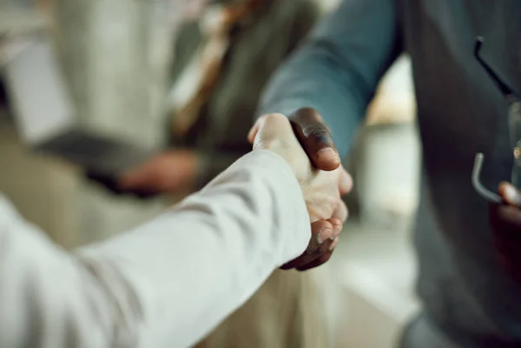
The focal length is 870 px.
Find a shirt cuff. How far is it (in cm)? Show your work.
Location: (283, 201)
Edges: (263, 150), (302, 251)
Apparent size = √((302 - 263)² + (251 - 150)²) = 108 px
True size ≈ 9.5 cm
Depth = focal length · true size / apparent size = 870 · 9.5 / 108 = 76.5 cm
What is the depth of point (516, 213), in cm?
90.3
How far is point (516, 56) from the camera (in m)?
0.911
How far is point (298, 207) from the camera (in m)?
0.765
